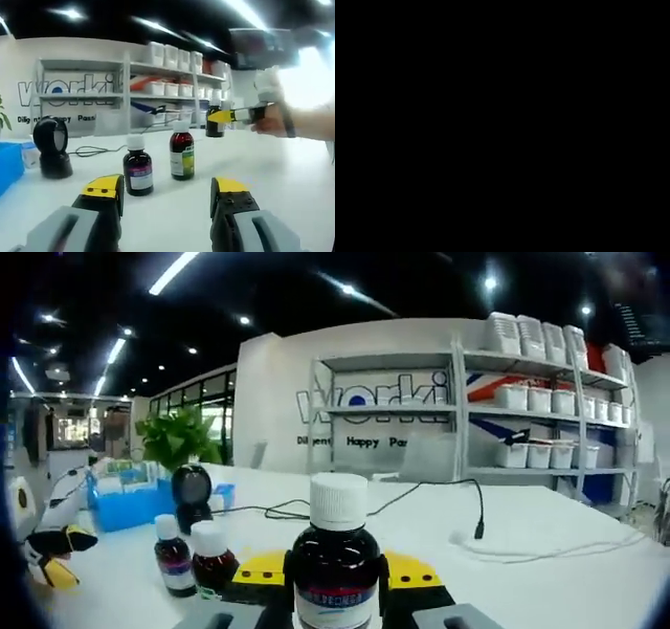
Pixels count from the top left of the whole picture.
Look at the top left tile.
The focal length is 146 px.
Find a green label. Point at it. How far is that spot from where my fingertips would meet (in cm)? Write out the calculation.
Where the fingertips would meet: pixel (159, 173), depth ≈ 12.4 cm
Green label: pixel (185, 155), depth ≈ 26.2 cm
Forward = object depth − fingertip depth = 26.2 − 12.4 = 13.8 cm
Right of the fingertips ≈ 4.6 cm
Down from the fingertips ≈ 2.1 cm
Distance = √(forward² + right² + down²) = √(13.8² + 4.6² + 2.1²) = 14.7 cm
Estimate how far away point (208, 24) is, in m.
2.343
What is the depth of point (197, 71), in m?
2.879
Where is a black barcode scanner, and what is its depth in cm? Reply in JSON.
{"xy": [50, 148], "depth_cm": 23.7}
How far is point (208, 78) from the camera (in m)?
3.061
